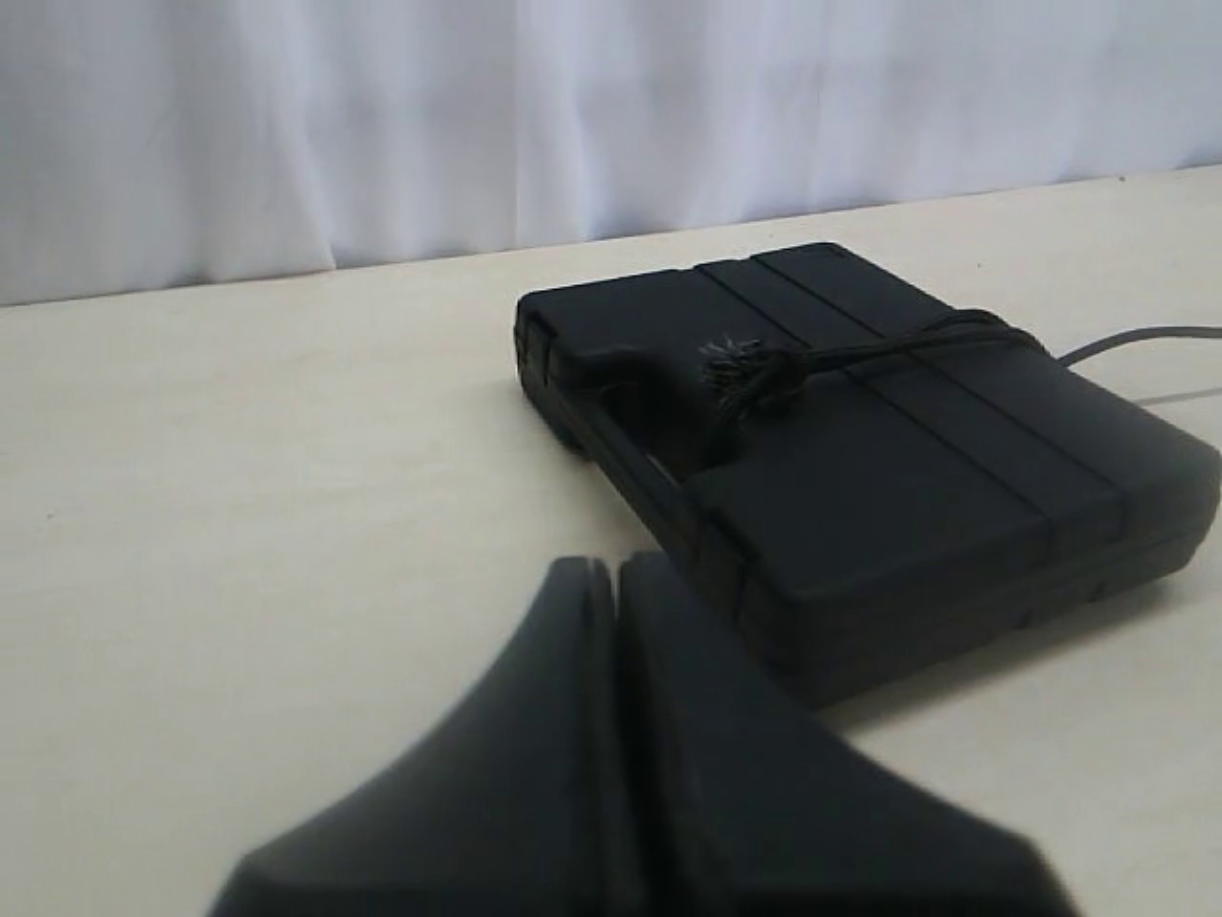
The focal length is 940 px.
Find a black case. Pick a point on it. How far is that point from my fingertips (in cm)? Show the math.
Where the fingertips would meet: pixel (620, 666), depth ≈ 12.0 cm
Black case: pixel (944, 497), depth ≈ 34.9 cm
Ahead = object depth - fingertip depth = 34.9 - 12.0 = 22.9 cm
Right of the fingertips ≈ 12.3 cm
Down from the fingertips ≈ -0.2 cm
Straight-line distance = sqrt(ahead^2 + right^2 + down^2) = sqrt(22.9^2 + 12.3^2 + (-0.2)^2) = 26.0 cm
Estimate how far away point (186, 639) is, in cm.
36.9
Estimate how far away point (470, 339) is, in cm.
57.8
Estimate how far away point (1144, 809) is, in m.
0.310
